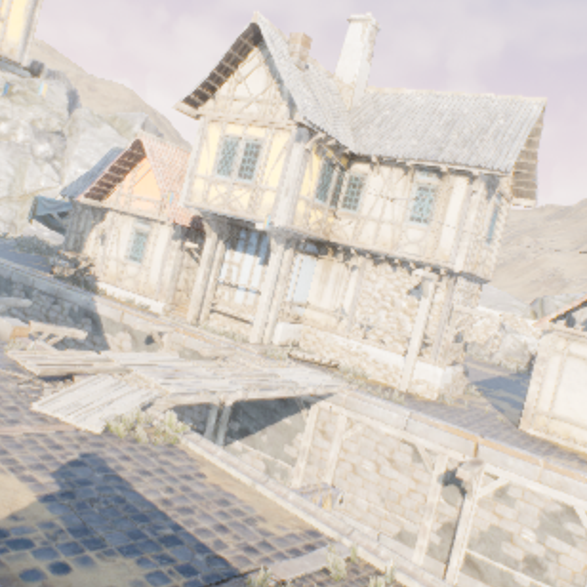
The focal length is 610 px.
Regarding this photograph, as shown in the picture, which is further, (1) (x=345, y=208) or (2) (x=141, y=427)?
(1) (x=345, y=208)

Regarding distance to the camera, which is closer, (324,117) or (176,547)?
(176,547)

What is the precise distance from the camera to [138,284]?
912 inches

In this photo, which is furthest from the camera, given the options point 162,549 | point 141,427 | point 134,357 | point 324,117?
point 324,117

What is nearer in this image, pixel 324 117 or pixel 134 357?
pixel 134 357

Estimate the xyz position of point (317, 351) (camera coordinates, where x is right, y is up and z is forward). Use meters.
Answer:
(0.79, -1.90, 20.93)

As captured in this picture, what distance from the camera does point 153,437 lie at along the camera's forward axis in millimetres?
9523

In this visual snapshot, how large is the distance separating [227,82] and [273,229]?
5.12 m

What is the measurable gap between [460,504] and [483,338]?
2330 cm

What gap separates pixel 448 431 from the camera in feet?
49.4

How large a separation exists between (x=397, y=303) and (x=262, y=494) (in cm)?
1225

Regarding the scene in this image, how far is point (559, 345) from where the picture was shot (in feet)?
56.6

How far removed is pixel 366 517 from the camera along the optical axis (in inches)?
629

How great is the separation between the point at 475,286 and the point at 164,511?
15.9m

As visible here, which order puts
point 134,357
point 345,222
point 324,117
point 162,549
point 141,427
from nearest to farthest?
point 162,549
point 141,427
point 134,357
point 324,117
point 345,222

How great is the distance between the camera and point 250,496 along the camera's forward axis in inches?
326

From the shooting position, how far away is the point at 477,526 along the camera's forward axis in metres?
14.6

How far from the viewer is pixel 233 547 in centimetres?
680

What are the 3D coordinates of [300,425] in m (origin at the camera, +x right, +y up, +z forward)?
(0.17, -3.59, 17.12)

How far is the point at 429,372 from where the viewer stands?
18963 millimetres

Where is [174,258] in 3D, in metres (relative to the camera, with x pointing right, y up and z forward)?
(-4.42, 1.37, 22.41)

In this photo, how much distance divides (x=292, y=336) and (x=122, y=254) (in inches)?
309

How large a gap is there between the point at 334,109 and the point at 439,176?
4283 millimetres
